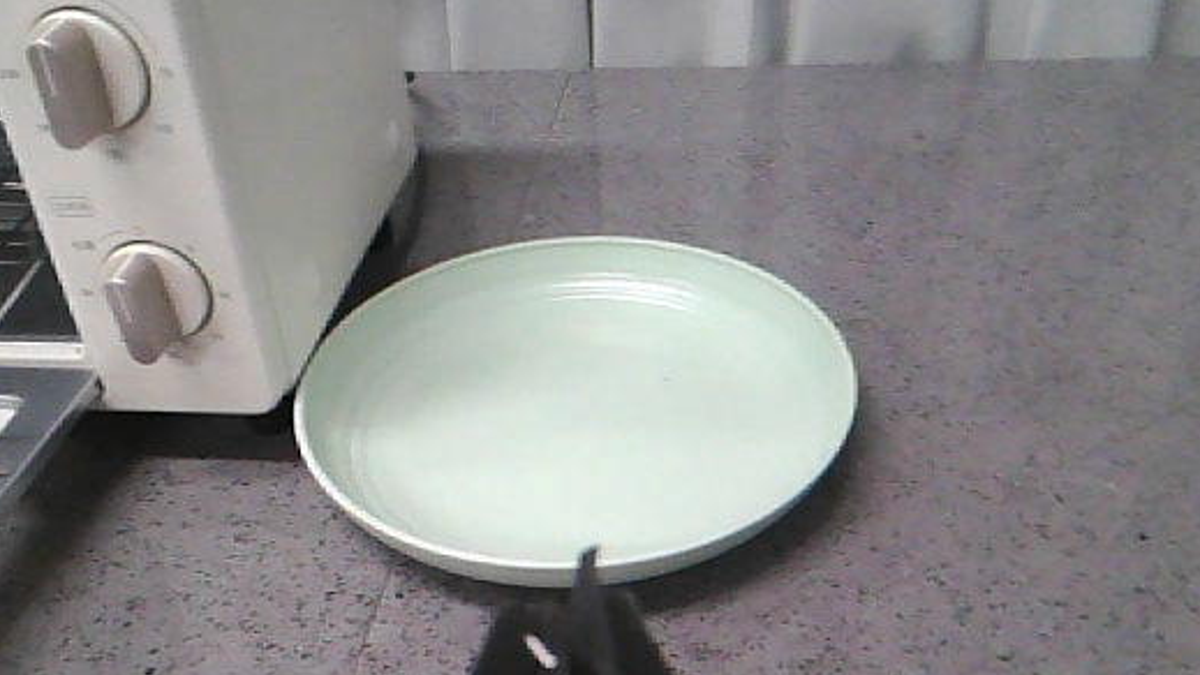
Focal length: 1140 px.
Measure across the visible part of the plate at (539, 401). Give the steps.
Actual size ≈ 18.8 cm
Edges: (298, 433), (855, 389)
Size in the image = √((855 − 298)² + (433 − 389)²) = 559 px
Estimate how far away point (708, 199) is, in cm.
56.5
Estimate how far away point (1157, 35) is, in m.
0.670
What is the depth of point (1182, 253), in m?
0.492
